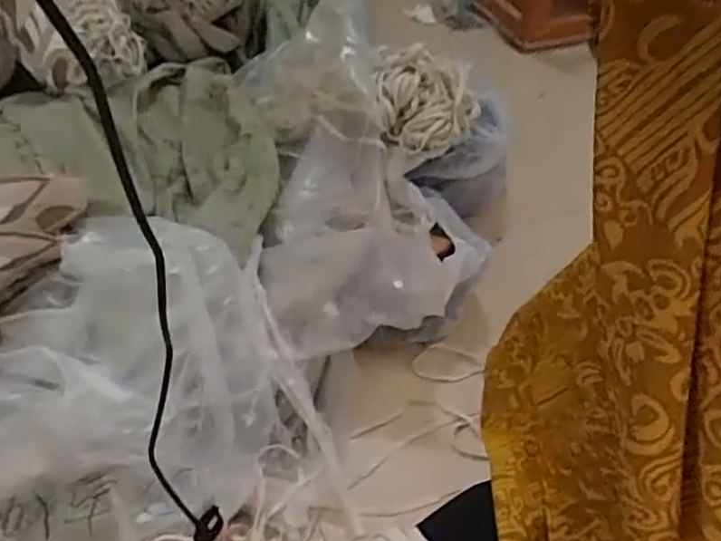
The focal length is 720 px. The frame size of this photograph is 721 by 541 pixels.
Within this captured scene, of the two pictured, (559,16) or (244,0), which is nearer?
(244,0)

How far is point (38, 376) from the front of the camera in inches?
28.84

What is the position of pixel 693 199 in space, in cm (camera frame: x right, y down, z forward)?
(9.3, -2.0, 20.1)

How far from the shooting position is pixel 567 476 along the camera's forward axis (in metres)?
0.36

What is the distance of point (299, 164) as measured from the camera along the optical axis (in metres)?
0.96

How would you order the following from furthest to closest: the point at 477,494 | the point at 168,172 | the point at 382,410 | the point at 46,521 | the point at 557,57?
the point at 557,57 > the point at 168,172 > the point at 382,410 > the point at 46,521 > the point at 477,494

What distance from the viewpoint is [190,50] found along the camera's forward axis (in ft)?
3.91

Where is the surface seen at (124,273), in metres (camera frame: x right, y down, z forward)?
(-0.246, 0.003, 0.751)

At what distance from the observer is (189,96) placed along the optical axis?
1022 mm

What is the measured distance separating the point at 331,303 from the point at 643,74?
64.2 cm

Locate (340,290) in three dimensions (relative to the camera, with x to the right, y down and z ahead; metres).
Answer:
(-0.023, 0.023, 0.826)

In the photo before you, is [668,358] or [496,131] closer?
[668,358]

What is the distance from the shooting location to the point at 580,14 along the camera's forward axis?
61.25 inches

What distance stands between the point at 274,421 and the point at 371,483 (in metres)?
0.13

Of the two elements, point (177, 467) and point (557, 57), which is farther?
point (557, 57)

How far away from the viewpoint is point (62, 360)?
74.0 cm

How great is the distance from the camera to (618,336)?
23.5cm

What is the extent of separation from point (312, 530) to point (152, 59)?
0.82m

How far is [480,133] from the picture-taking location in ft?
3.33

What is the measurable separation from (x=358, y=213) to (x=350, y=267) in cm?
10.0

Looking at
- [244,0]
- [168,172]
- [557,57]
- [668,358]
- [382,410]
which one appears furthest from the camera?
[557,57]

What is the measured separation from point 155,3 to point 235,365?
0.69 metres

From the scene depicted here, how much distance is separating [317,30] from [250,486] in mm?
605
